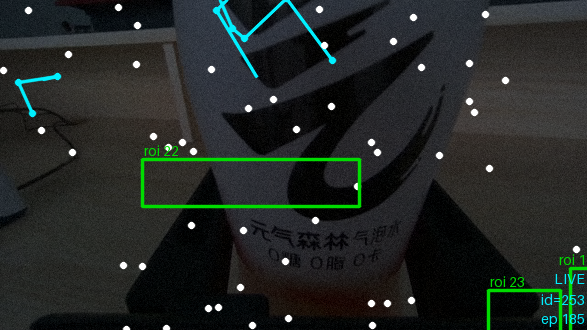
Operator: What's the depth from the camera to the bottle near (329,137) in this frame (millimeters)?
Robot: 59 mm
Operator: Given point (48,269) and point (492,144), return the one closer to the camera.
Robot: Point (48,269)
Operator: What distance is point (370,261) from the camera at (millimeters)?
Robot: 79 mm
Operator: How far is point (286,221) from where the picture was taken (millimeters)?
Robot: 72 mm
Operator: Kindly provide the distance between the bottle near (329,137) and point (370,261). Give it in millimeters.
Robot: 39 mm
